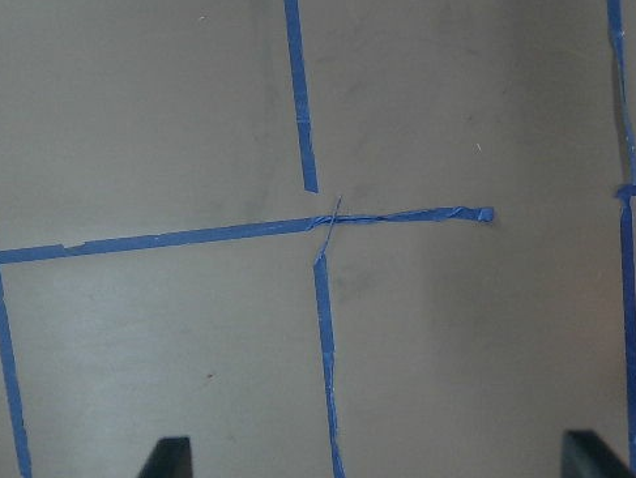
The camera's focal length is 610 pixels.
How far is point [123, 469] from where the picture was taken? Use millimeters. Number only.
479
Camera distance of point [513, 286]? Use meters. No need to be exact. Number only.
0.47
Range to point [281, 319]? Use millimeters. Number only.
467
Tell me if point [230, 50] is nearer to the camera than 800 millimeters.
yep
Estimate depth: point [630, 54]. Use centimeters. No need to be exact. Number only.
45
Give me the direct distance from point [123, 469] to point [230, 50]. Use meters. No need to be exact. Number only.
0.33
